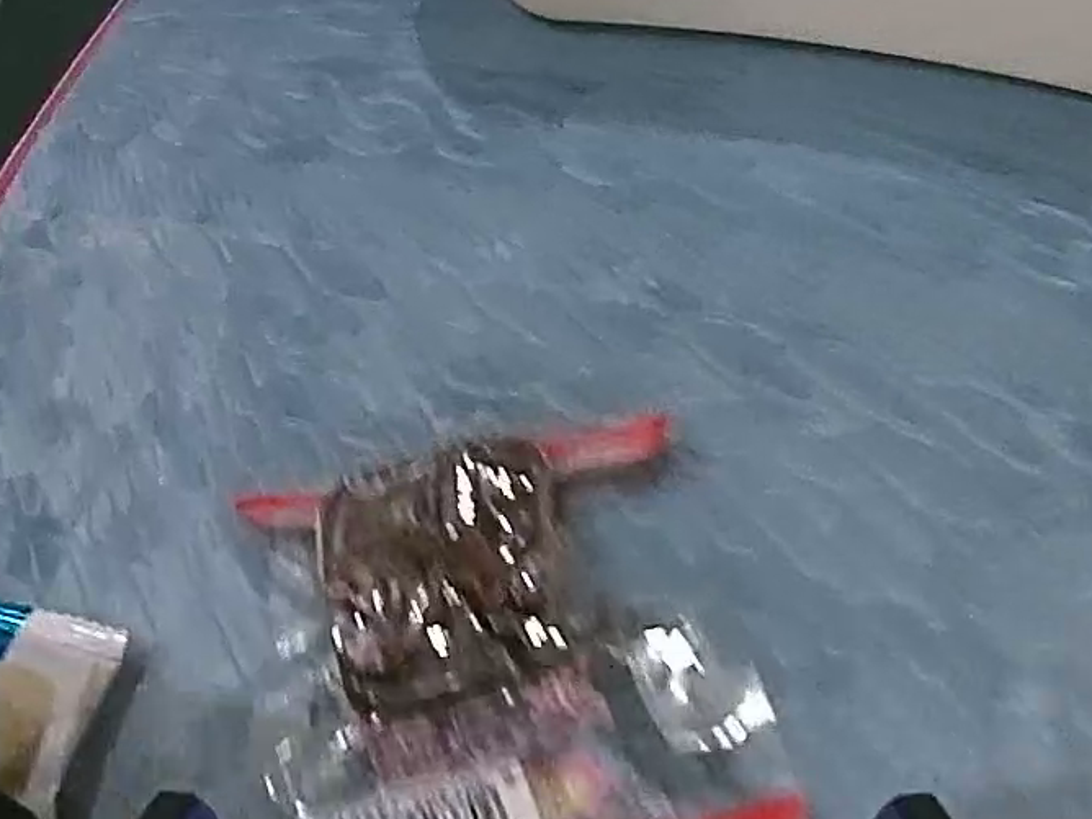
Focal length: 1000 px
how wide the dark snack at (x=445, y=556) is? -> About 3.9 cm.
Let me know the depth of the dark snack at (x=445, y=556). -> About 15.5 cm.
